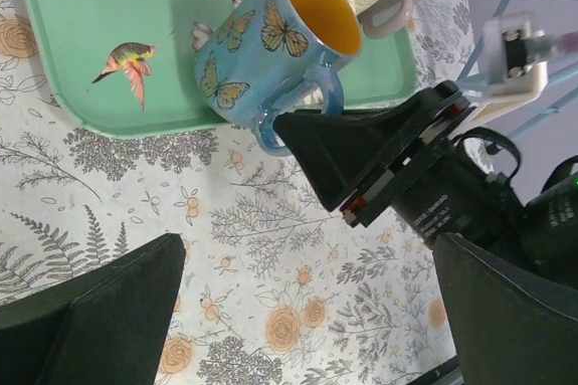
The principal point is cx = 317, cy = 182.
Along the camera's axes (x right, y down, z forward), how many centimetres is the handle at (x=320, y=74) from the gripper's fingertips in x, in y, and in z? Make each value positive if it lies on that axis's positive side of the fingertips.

0.4, -9.2, 14.6

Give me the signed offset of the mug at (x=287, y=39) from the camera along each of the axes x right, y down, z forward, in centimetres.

-2.0, -9.6, 29.0

